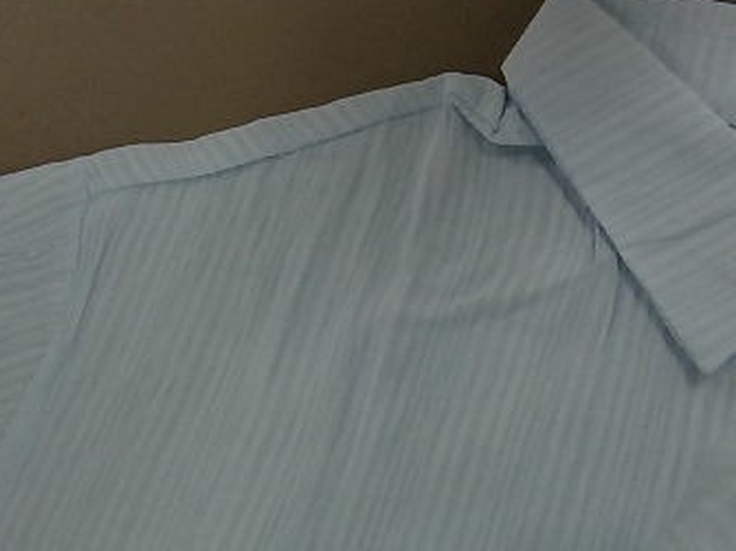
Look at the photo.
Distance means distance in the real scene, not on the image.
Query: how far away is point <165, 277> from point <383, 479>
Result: 10.6 cm.
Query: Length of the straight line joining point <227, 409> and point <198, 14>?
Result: 14.9 cm.
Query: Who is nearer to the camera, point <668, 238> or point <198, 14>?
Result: Point <668, 238>.
